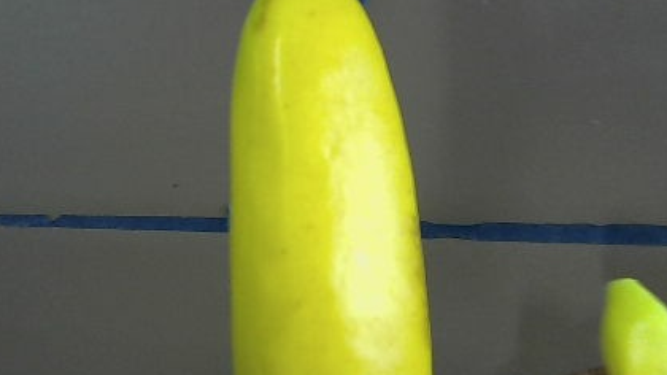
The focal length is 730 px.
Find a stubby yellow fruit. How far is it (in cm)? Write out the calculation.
Location: (326, 259)
Edges: (230, 245), (419, 241)
Size in the image = sqrt((419 - 230)^2 + (245 - 241)^2) = 189 px
Actual size: about 3.9 cm
Depth = focal length * actual size / size in the image = 730 * 3.9 / 189 = 15.1 cm
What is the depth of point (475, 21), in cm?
42.1
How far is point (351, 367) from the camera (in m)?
0.13
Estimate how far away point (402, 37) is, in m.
0.44
